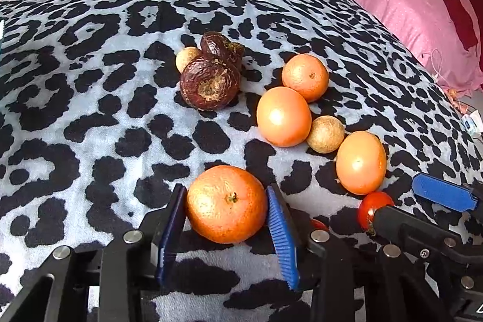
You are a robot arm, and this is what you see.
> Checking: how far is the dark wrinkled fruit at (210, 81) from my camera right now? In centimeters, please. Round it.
Estimated at 16 centimeters.
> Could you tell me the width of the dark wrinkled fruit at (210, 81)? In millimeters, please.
I'd say 39 millimeters.
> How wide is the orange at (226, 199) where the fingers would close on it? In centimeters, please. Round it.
I'd estimate 4 centimeters.
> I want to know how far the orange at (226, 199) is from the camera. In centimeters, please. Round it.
Maybe 10 centimeters.
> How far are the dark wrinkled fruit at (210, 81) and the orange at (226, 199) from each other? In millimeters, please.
Estimated: 85 millimeters.
